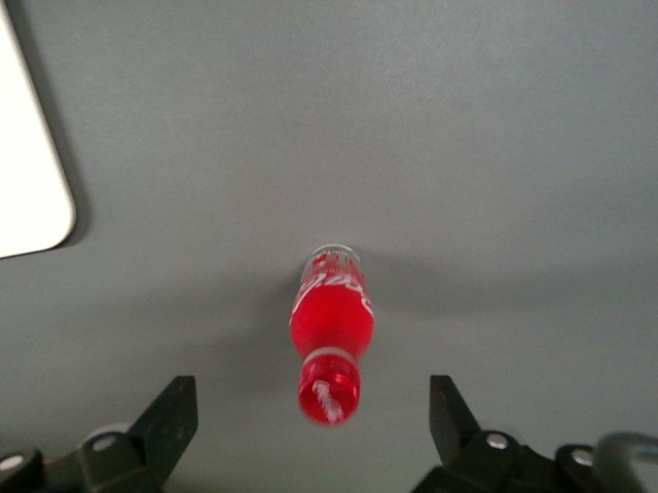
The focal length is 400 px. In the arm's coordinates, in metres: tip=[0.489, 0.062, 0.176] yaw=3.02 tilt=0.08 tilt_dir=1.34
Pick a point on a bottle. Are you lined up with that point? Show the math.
Bottle: pixel (331, 317)
Spot straight below the gripper: (311, 361)
Offset right in the image ≈ 0.008 m
Offset up in the image ≈ 0.004 m
Image right, in the arm's axes = (cos(yaw), sin(yaw)) = (cos(3.02), sin(3.02)) = (-0.993, 0.121)
Image up, in the arm's axes = (-sin(yaw), cos(yaw)) = (-0.121, -0.993)
Move = offset right × image right + offset up × image up = 0.008 × (-0.993, 0.121) + 0.004 × (-0.121, -0.993) = (-0.008, -0.003) m
Goal = tip + move = (0.489, 0.062) + (-0.008, -0.003) = (0.481, 0.059) m
Distance to move = √((-0.008)² + (-0.003)²) = 0.009 m
Lined up (within 0.02 m)? 0.009 < 0.02, so yes
